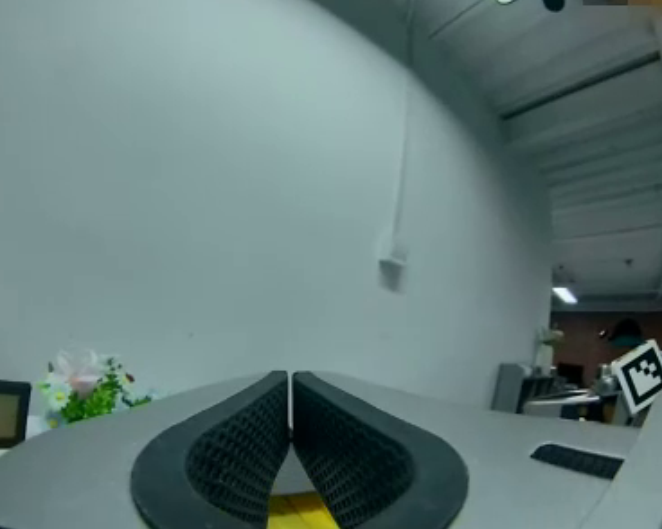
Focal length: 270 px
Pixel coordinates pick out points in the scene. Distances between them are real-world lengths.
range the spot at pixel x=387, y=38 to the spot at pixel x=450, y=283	107.0 cm.
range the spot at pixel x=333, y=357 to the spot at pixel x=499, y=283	106.4 cm.
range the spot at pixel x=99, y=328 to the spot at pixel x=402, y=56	143.7 cm.
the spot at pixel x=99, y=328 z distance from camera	42.3 cm.
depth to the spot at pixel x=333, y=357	74.9 cm.
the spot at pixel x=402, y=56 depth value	101.0 cm.
